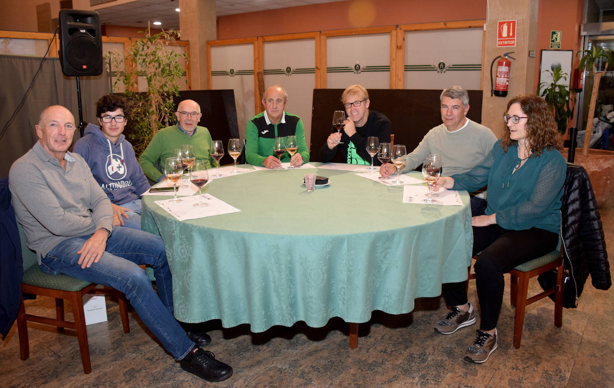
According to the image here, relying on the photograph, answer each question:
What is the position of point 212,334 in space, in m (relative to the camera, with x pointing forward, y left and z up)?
(2.70, 0.55, -0.82)

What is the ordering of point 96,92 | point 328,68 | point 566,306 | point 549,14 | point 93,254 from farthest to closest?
point 549,14 → point 328,68 → point 96,92 → point 566,306 → point 93,254

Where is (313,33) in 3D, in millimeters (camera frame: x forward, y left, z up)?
(6688, -87, 2311)

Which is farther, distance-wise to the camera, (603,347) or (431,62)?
(431,62)

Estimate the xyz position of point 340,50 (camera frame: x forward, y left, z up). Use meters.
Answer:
(6.50, -0.47, 2.01)

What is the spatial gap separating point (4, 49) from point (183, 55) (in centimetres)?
282

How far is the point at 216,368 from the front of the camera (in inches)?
88.4

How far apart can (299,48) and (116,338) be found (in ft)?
17.3

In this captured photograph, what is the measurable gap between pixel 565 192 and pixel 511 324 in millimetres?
870

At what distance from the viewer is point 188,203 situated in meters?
2.30

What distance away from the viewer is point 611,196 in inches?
239

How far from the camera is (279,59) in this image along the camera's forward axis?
7.14 meters

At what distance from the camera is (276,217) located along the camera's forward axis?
205 cm

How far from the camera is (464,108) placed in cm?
308

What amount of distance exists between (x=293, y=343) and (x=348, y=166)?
52.9 inches

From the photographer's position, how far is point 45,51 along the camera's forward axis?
552cm

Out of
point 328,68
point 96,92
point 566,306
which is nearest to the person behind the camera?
point 566,306

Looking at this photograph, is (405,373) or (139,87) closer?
(405,373)

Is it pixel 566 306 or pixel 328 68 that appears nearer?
pixel 566 306

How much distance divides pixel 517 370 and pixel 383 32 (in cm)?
481

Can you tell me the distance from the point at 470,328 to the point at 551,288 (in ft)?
1.65

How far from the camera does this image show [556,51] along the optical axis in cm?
807

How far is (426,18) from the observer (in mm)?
9602
